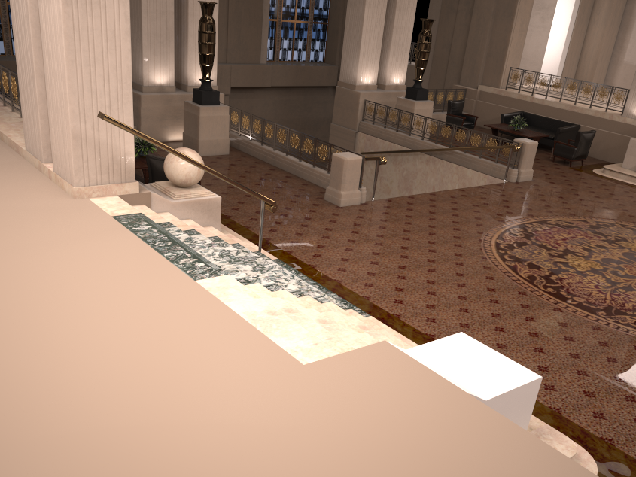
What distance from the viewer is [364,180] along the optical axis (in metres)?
17.8

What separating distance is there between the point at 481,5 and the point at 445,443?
18525 mm

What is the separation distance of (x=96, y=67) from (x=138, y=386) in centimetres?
420

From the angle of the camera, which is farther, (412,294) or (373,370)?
(412,294)

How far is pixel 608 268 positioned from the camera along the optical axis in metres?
9.83

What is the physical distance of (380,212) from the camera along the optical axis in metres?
11.3

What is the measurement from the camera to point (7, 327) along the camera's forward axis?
4.57 metres

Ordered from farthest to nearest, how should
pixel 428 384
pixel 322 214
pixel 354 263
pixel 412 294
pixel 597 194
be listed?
pixel 597 194 → pixel 322 214 → pixel 354 263 → pixel 412 294 → pixel 428 384

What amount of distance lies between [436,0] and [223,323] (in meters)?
19.0

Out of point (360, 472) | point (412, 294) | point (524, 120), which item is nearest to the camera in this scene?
point (360, 472)

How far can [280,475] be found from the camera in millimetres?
3373

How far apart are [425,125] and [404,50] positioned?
320 centimetres

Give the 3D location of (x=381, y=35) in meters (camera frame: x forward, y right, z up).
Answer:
(17.69, 1.62, 5.07)

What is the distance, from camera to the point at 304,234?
32.5ft

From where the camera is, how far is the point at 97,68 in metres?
7.10

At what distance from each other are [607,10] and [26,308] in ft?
72.6

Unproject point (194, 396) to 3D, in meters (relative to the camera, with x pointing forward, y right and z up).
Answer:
(4.00, -0.76, -0.97)

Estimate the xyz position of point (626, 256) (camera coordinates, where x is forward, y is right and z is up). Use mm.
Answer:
(10432, 4813, -283)

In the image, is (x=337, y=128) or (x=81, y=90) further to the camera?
(x=337, y=128)

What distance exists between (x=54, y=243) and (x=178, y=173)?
2428mm

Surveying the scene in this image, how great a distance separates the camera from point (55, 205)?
7.10 m

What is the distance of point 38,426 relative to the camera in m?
3.57

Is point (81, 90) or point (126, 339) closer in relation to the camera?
point (126, 339)
